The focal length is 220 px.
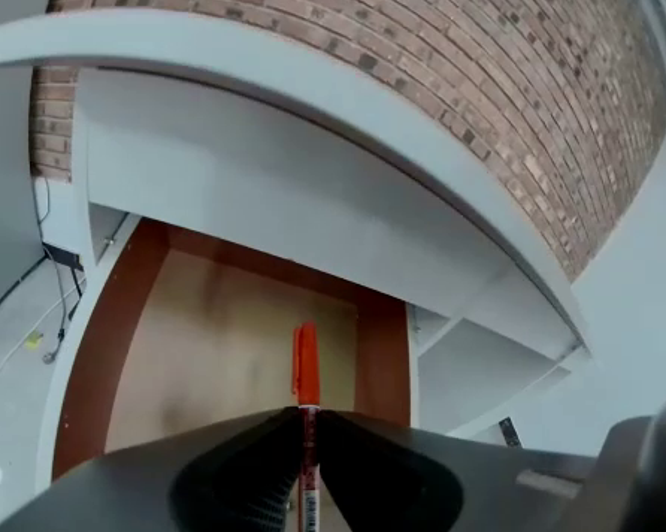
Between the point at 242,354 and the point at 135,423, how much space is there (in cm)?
13.8

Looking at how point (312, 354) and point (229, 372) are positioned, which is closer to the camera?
point (312, 354)

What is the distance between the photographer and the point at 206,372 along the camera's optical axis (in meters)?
0.199

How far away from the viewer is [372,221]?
0.136 metres

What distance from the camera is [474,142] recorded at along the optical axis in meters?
0.664

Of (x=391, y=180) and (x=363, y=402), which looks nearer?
(x=391, y=180)

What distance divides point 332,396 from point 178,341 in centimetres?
19.5

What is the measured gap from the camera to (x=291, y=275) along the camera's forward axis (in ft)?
0.984

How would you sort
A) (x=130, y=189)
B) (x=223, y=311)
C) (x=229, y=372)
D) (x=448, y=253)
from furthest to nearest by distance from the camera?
(x=223, y=311), (x=229, y=372), (x=448, y=253), (x=130, y=189)

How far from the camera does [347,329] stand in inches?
12.41

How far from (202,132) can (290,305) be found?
9.16 inches

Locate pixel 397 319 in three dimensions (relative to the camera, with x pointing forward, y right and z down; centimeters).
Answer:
(25.7, 7.7, 6.1)

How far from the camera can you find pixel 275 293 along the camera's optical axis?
0.289 meters

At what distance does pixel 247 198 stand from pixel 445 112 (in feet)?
2.498

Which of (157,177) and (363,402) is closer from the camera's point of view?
(157,177)

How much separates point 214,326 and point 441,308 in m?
0.240

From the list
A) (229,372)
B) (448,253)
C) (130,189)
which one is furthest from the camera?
(229,372)

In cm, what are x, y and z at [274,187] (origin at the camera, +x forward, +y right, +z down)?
(11.4, -3.0, -4.2)

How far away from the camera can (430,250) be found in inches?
6.16

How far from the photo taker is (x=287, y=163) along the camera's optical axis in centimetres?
10.8

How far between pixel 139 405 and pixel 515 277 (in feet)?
1.285

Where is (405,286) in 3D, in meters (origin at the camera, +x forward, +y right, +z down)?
(0.174, 0.057, 0.015)

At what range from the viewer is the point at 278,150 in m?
0.102
